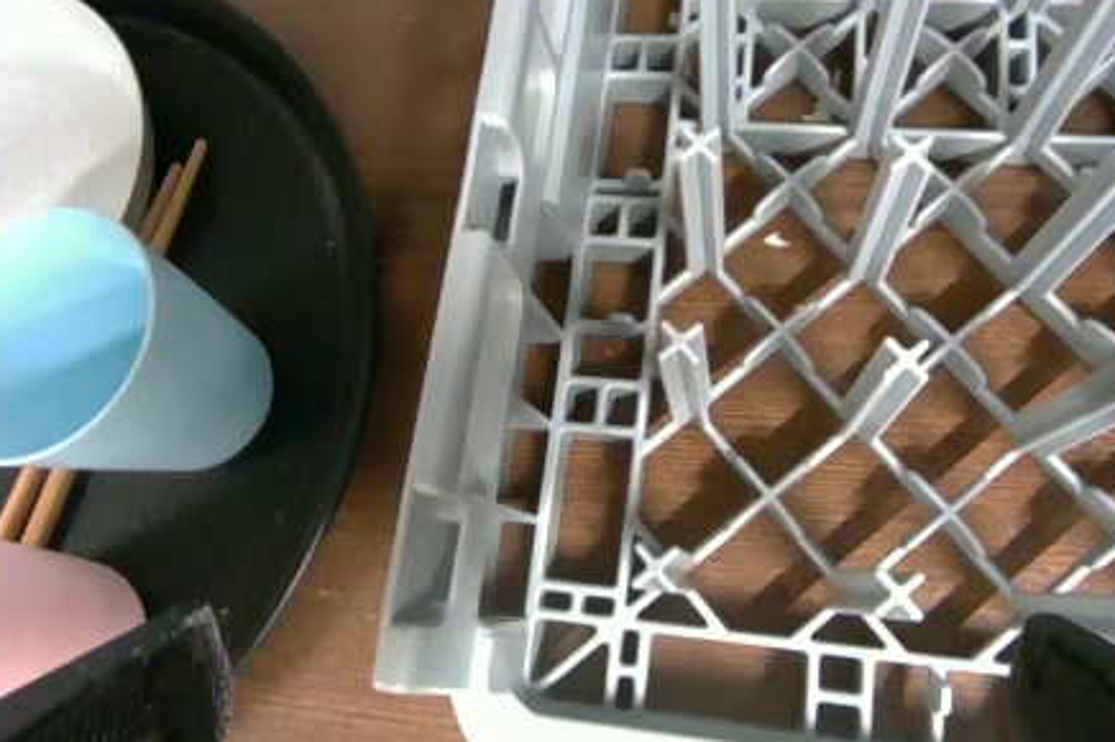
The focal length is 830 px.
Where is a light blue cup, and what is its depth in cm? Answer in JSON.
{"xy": [90, 367], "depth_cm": 28.3}
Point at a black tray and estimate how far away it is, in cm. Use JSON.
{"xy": [208, 533], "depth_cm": 29.9}
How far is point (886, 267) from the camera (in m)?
0.266
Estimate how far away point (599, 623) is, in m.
0.258
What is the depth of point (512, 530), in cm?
27.7
